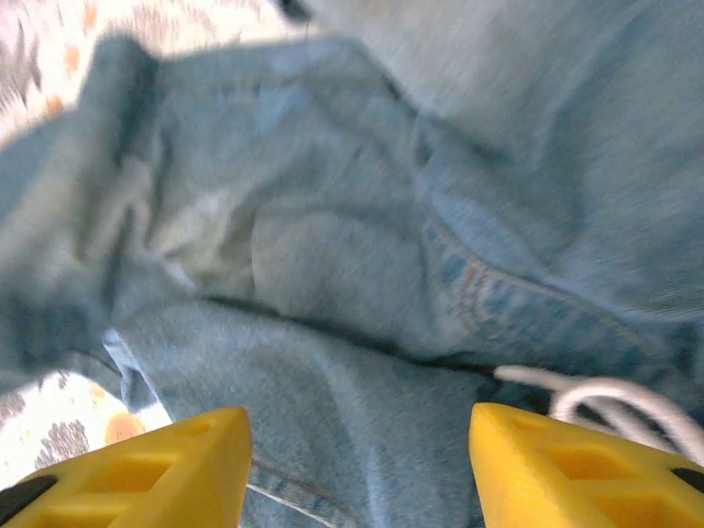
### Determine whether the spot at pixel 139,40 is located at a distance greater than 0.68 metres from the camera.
No

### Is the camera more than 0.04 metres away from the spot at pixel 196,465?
Yes

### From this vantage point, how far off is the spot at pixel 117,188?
0.316 metres

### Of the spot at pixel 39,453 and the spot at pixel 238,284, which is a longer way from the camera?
The spot at pixel 39,453

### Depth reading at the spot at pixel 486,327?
0.207 metres

